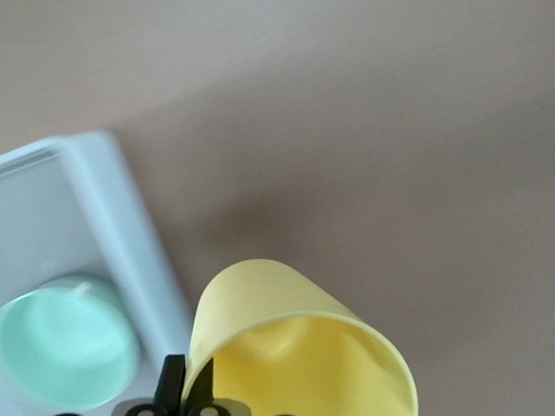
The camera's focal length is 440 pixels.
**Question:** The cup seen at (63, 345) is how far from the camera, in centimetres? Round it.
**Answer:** 40 centimetres

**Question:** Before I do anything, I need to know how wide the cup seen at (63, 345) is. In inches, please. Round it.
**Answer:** 5 inches

